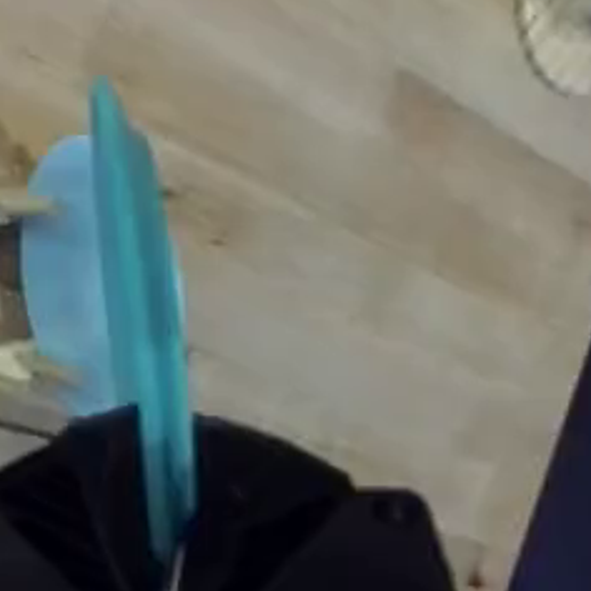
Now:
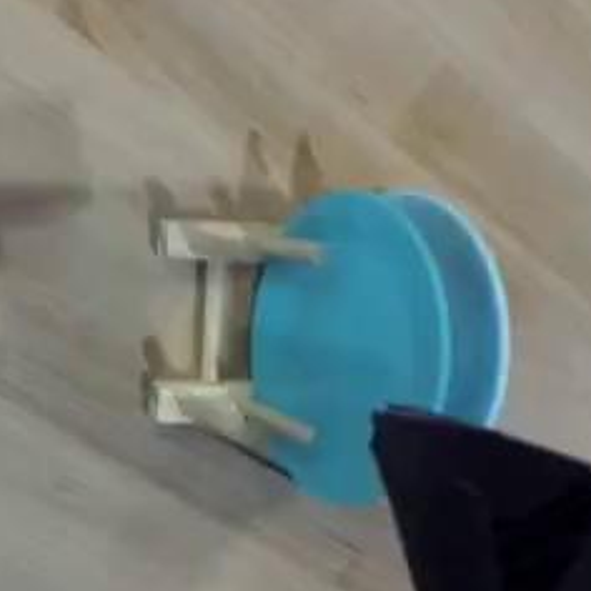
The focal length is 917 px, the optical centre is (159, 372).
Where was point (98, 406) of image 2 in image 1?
out of view
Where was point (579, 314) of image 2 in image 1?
[299, 221]
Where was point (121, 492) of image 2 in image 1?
out of view
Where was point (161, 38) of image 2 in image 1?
out of view
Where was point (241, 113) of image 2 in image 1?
out of view
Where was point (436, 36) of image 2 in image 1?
out of view
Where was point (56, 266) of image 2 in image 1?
out of view
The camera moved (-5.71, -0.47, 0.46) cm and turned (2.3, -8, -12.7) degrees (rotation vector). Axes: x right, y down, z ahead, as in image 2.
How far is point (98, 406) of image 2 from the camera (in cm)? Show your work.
Same point in image 1: out of view, so can't triangulate
Depth by eye ≈ 38.4 cm
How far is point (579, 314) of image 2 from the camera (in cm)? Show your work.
Same point in image 1: (299, 221)
Lens distortion: small
Without the rotation = (299, 221) rotated by (-2.3, 8, 12.7) degrees = (459, 304)
Disparity in x = 459 − 579 = -120 px
Pixels from centre = 459 − 159 = 300 px
Depth = (focal length × move right − pixels from centre × move ahead) ÷ disparity = (917 × (-5.71) − 300 × 0.46) ÷ (-120) = (-5236.07 − 138) ÷ (-120) = -5374.07 ÷ (-120) = 44.8 cm
